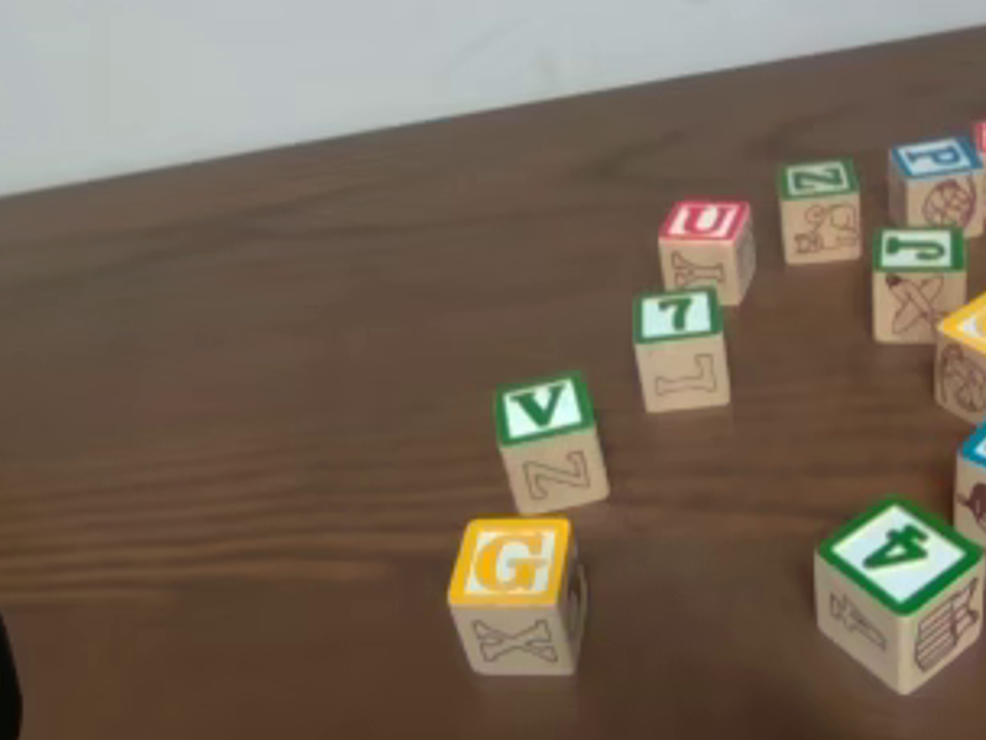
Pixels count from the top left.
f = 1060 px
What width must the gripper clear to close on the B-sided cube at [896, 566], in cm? 4.4 cm
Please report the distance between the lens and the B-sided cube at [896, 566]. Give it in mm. 256 mm
